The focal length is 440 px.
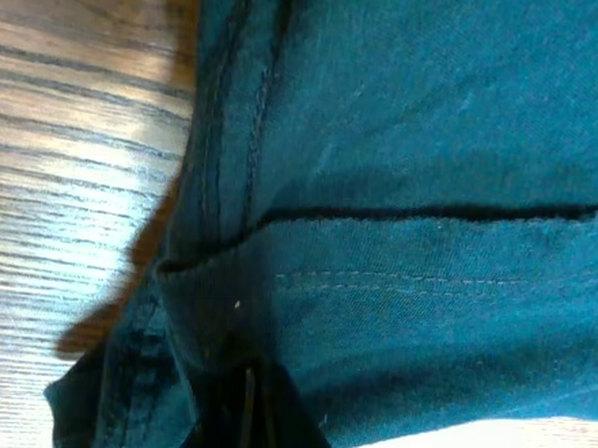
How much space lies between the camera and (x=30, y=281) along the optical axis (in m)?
0.113

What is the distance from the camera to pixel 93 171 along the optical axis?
10.0 centimetres

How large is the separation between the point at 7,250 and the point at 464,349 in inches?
5.81

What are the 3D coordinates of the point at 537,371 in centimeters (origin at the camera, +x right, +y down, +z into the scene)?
(8.9, 5.5, 17.3)

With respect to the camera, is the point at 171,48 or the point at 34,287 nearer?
the point at 171,48

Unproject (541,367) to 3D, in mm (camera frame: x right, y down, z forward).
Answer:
(90, 54, 173)

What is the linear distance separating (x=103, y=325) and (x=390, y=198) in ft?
0.295

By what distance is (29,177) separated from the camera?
9.7 centimetres

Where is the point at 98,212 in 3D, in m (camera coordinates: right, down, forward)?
(-0.050, -0.003, 0.106)

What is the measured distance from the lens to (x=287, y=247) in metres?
0.117

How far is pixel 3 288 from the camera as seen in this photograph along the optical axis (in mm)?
112

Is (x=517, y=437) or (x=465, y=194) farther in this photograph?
(x=517, y=437)

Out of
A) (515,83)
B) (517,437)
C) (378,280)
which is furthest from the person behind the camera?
(517,437)

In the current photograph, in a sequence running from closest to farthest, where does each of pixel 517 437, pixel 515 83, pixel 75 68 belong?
pixel 75 68
pixel 515 83
pixel 517 437

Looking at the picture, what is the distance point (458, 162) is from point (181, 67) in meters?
0.074

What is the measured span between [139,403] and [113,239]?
4.8cm

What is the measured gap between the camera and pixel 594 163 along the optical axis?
0.128m

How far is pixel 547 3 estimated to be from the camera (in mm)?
99

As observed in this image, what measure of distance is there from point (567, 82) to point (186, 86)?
0.090 metres

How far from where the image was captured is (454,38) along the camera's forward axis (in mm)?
98

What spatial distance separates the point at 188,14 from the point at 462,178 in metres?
0.081

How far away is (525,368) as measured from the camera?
6.75 inches

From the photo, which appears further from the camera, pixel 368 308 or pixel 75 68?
pixel 368 308
